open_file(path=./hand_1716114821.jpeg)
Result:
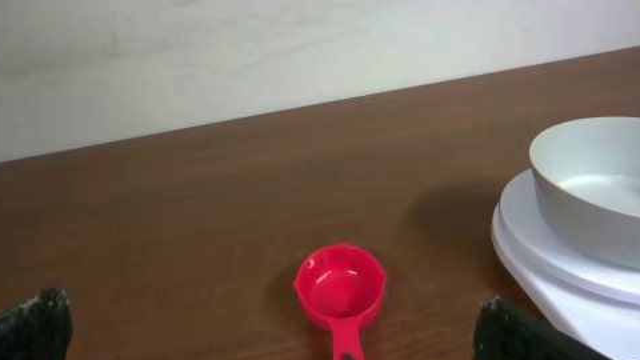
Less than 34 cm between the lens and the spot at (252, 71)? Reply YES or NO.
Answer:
NO
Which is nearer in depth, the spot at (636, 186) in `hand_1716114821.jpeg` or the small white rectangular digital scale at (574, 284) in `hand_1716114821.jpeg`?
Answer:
small white rectangular digital scale at (574, 284) in `hand_1716114821.jpeg`
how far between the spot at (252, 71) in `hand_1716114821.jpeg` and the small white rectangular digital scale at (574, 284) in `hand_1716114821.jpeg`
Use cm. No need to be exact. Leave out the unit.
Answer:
45
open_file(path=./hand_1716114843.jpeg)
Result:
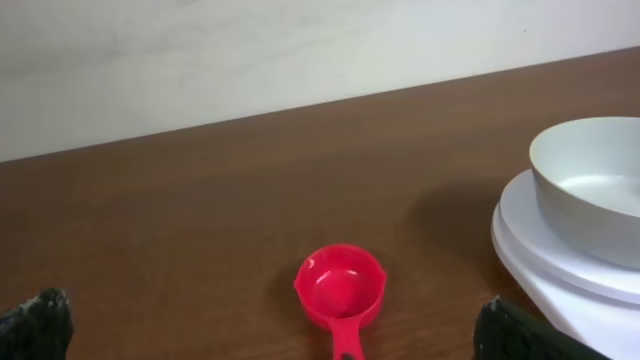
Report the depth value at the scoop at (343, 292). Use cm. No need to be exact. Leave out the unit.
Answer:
31
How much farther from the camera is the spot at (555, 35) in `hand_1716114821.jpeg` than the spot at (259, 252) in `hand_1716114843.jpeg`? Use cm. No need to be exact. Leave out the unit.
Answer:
26
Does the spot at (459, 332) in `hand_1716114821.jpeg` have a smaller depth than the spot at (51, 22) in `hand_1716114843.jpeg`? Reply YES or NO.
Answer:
YES
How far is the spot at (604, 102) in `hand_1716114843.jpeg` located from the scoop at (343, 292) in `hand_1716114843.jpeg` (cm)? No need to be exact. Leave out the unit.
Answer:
42
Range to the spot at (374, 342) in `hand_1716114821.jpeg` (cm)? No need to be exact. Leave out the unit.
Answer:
28
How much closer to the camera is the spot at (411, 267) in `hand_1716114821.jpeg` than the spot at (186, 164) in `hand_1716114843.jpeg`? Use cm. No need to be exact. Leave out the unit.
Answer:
17
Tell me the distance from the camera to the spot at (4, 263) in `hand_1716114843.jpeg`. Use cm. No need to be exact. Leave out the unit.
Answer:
38
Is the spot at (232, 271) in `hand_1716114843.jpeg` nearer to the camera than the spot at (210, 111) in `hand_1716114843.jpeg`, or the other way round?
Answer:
spot at (232, 271) in `hand_1716114843.jpeg`
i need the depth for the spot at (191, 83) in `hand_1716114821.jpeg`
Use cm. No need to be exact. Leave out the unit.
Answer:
58
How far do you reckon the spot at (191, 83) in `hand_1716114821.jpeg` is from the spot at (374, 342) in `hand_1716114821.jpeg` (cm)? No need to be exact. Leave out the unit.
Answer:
43
